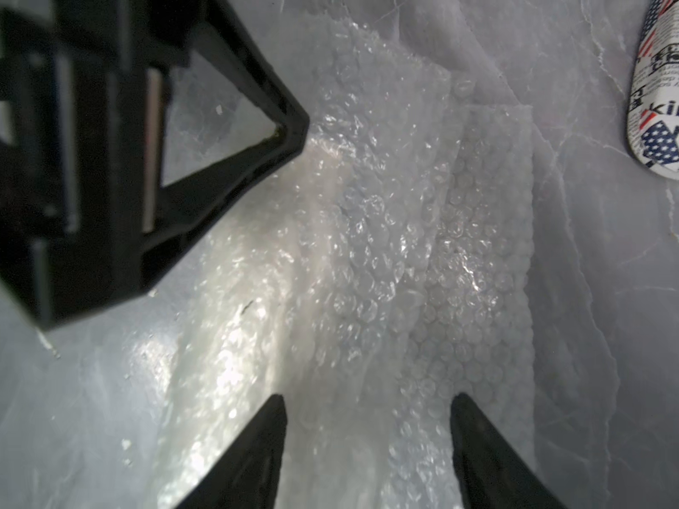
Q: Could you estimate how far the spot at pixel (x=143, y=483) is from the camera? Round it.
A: I'd say 6 inches.
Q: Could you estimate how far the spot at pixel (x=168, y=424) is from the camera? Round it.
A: I'd say 6 inches.
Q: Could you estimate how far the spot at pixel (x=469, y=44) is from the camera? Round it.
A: I'd say 8 inches.
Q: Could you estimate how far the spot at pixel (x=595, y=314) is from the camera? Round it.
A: I'd say 7 inches.
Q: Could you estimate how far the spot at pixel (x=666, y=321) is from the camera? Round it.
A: I'd say 7 inches.
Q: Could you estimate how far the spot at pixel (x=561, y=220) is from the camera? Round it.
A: I'd say 7 inches.
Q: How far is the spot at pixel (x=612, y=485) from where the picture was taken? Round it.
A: 7 inches, roughly.
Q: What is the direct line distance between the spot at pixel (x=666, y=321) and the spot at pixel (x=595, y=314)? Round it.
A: My estimate is 2 inches.
